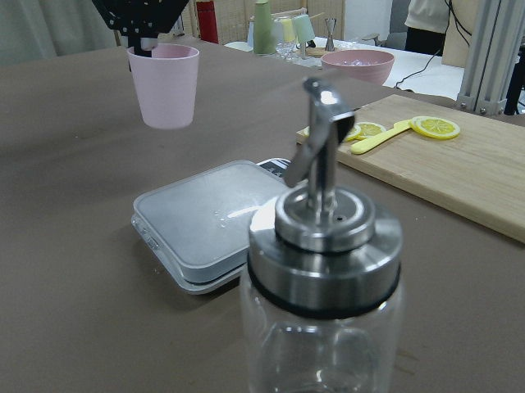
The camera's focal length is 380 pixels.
Question: If you convert top-origin pixel y to y-up coordinates using y' = height - y, which has the larger y', the cup or the silver pourer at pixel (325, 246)?
Answer: The cup.

Question: To put a marker next to the cup on the side nearest the silver pourer, should it go on the right or left of the cup in the photo?
Answer: Right.

Question: With view-space z negative in front of the camera, would the silver pourer or the cup have a z of smaller magnitude? Answer the silver pourer or the cup.
Answer: The silver pourer.

Question: Suppose we store range-from-camera for the silver pourer and the cup. Which gets the minimum of the two ranges, the cup or the silver pourer?
Answer: The silver pourer.

Question: If the image were flipped so that up becomes down, which side of the cup would the silver pourer be on, right or left?
Answer: Right.

